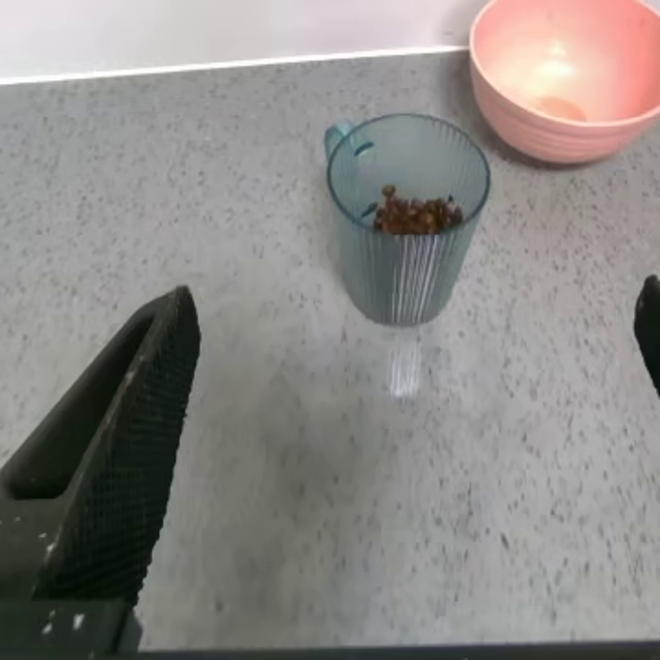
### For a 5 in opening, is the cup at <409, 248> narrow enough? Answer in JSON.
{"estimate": true}

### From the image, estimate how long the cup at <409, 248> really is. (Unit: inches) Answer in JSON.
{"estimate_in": 5.0}

